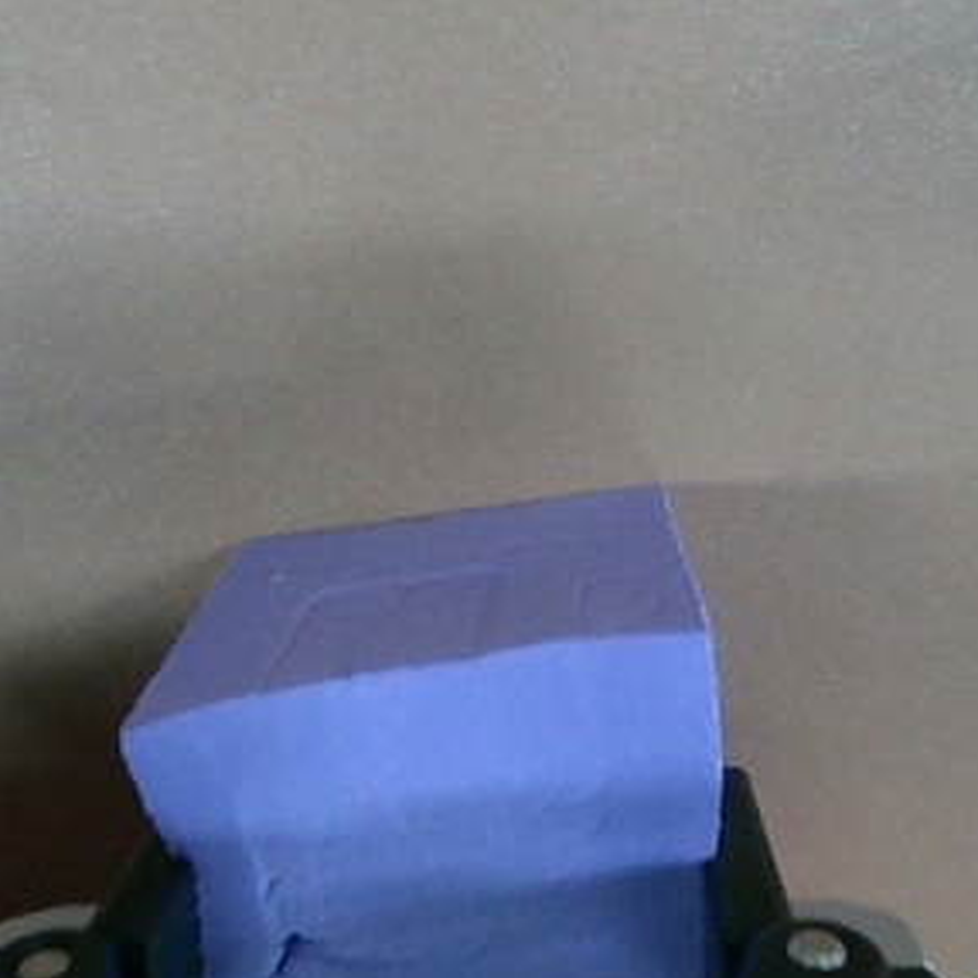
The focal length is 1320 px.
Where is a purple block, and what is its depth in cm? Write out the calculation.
Location: (424, 744)
Endpoints: (197, 882), (717, 809)
Size in the image = √((717 − 197)² + (882 − 809)²) = 525 px
Real size ≈ 5.4 cm
Depth = focal length × real size ÷ size in the image = 1320 × 5.4 ÷ 525 = 13.6 cm
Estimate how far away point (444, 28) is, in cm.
17.6
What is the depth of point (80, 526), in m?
0.189
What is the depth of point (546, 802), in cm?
13.0
